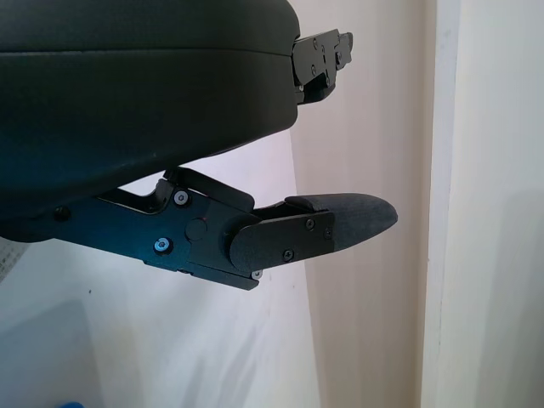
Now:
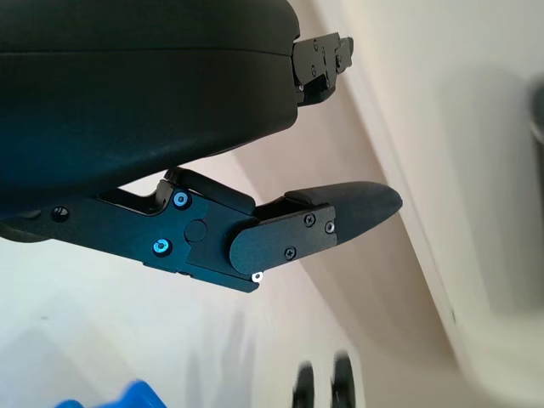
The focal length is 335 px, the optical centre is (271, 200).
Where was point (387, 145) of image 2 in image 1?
[442, 223]
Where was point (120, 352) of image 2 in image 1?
[141, 351]
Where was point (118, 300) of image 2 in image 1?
[158, 291]
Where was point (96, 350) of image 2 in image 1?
[122, 341]
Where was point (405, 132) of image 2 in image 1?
[466, 217]
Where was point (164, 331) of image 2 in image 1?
[185, 341]
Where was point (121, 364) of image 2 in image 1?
[138, 365]
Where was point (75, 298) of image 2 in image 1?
[123, 274]
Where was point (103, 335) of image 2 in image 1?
[133, 326]
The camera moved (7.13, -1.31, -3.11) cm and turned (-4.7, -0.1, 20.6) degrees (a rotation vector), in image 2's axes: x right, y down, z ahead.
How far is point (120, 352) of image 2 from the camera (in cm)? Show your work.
Same point in image 1: (141, 351)
Lens distortion: small
With the camera's turn undone = (141, 351) rotated by (4.7, 0.1, -20.6) degrees = (201, 354)
Disparity in x = 201 − 120 = 81 px
Pixels from centre = 201 − 271 = -70 px
Depth = (focal length × move right − pixels from centre × move ahead) / disparity = (335 × 7.13 − (-70) × (-3.11)) / 81 = (2388.55 − 217.7) / 81 = 2170.85 / 81 = 26.8 cm
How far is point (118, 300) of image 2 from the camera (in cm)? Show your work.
Same point in image 1: (158, 291)
Lens distortion: small
With the camera's turn undone = (158, 291) rotated by (4.7, 0.1, -20.6) degrees = (195, 295)
Disparity in x = 195 − 118 = 77 px
Pixels from centre = 195 − 271 = -76 px
Depth = (focal length × move right − pixels from centre × move ahead) / disparity = (335 × 7.13 − (-76) × (-3.11)) / 77 = (2388.55 − 236.36) / 77 = 2152.19 / 77 = 28.0 cm
